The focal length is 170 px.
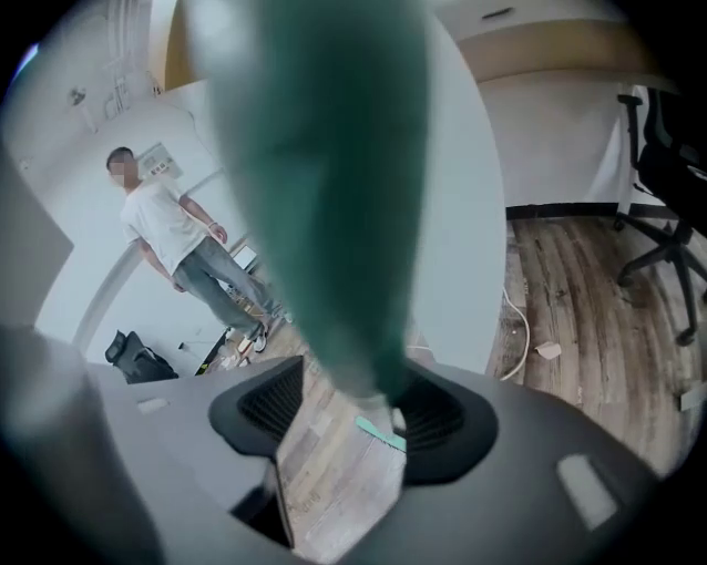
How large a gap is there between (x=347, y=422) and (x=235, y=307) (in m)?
1.083

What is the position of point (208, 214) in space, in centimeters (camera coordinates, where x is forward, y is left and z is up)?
(143.7, 162.7, 75.9)

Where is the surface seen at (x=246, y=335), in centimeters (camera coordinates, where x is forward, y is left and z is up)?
(116.3, 84.4, -42.4)

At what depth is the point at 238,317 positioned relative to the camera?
1102 mm

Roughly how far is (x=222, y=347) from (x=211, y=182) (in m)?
1.825

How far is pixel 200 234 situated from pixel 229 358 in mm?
1101

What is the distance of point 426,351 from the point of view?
1.985 ft

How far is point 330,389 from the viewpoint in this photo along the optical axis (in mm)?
694

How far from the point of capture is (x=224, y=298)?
40.28 inches

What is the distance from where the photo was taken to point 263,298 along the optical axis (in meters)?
1.125

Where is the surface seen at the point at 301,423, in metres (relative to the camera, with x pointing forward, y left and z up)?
(0.628, 0.233, -0.659)

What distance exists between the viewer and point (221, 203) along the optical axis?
4.956 ft

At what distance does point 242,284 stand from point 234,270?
0.104m

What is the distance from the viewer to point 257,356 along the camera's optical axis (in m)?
1.148

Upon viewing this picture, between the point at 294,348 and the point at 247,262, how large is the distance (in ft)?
3.525

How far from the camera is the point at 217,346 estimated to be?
1591 millimetres

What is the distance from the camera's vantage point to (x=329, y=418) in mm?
604
